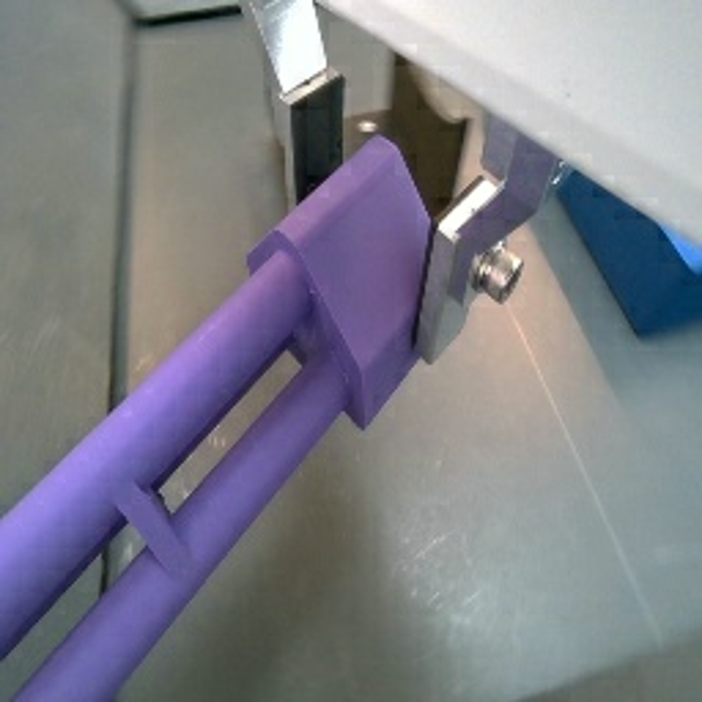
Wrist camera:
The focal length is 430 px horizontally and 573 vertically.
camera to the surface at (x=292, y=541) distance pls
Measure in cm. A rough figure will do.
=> 22 cm
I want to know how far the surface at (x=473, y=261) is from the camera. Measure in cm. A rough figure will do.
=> 11 cm
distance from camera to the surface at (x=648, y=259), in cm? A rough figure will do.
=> 26 cm
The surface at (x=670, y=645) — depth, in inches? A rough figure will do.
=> 8 in
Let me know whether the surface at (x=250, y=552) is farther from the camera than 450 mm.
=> no
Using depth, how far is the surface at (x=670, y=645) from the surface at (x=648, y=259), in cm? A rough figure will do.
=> 16 cm
